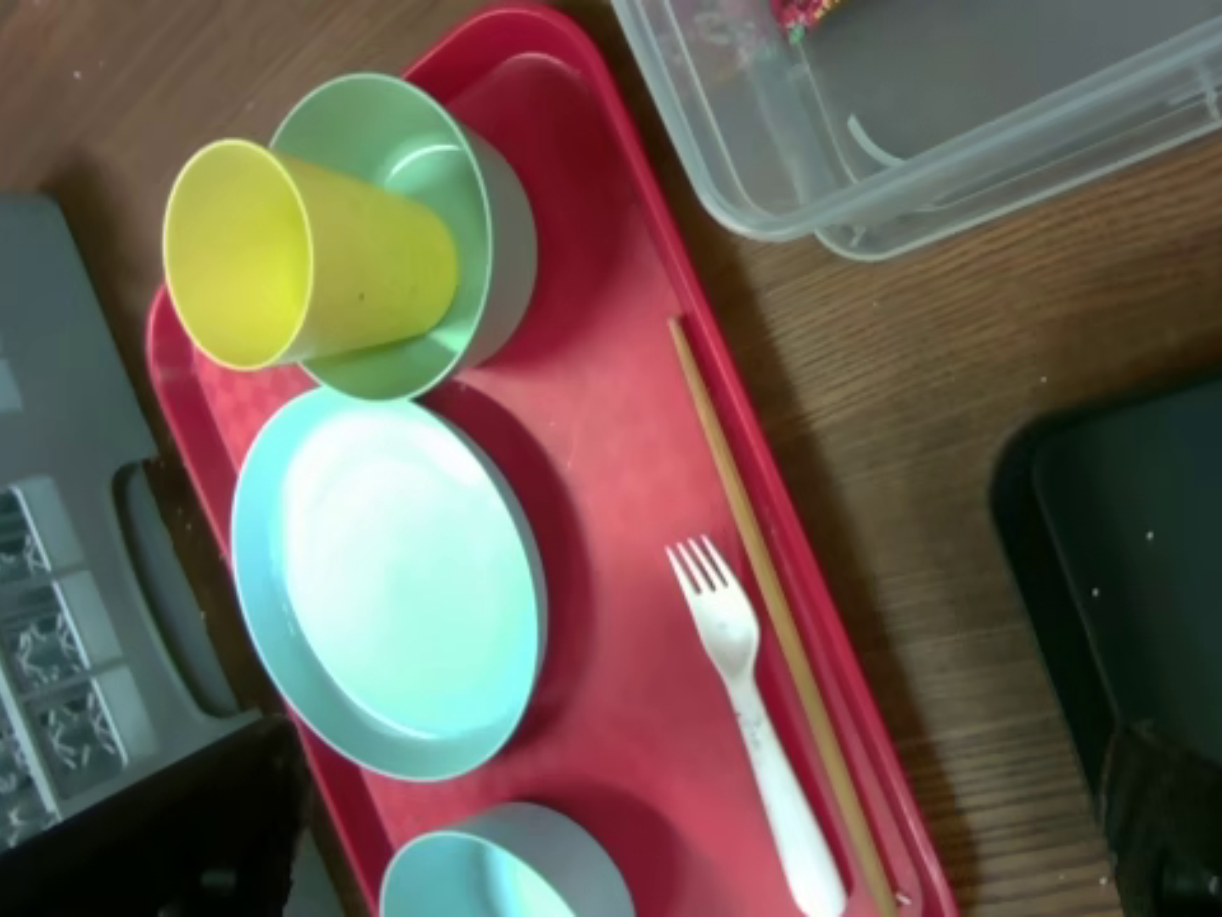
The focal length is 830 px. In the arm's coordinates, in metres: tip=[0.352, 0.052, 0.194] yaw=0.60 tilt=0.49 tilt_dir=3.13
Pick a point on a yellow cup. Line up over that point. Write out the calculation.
Yellow cup: at (311, 258)
Going straight down, the gripper lands at: (947, 473)
Gap right in the image ~ -0.187 m
Gap up in the image ~ 0.070 m
Image right, in the arm's axes = (cos(yaw), sin(yaw)) = (cos(0.60), sin(0.60)) = (0.825, 0.565)
Image up, in the arm's axes = (-sin(yaw), cos(yaw)) = (-0.565, 0.825)
Move = gap right * image right + gap up * image up = -0.187 * (0.825, 0.565) + 0.070 * (-0.565, 0.825) = (-0.194, -0.048) m
New position = tip + move = (0.352, 0.052) + (-0.194, -0.048) = (0.158, 0.004) m
Length of the move = sqrt((-0.194)**2 + (-0.048)**2) = 0.200 m
Already lined up (within 0.02 m)? 0.200 >= 0.02, so no
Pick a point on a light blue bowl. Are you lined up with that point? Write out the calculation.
Light blue bowl: at (469, 869)
Going straight down, the gripper lands at: (947, 473)
Gap right in the image ~ -0.200 m
Gap up in the image ~ -0.197 m
Image right, in the arm's axes = (cos(yaw), sin(yaw)) = (cos(0.60), sin(0.60)) = (0.825, 0.565)
Image up, in the arm's axes = (-sin(yaw), cos(yaw)) = (-0.565, 0.825)
Move = gap right * image right + gap up * image up = -0.200 * (0.825, 0.565) + (-0.197) * (-0.565, 0.825) = (-0.054, -0.276) m
New position = tip + move = (0.352, 0.052) + (-0.054, -0.276) = (0.298, -0.224) m
Length of the move = sqrt((-0.054)**2 + (-0.276)**2) = 0.281 m
Lined up (within 0.02 m)? 0.281 >= 0.02, so no
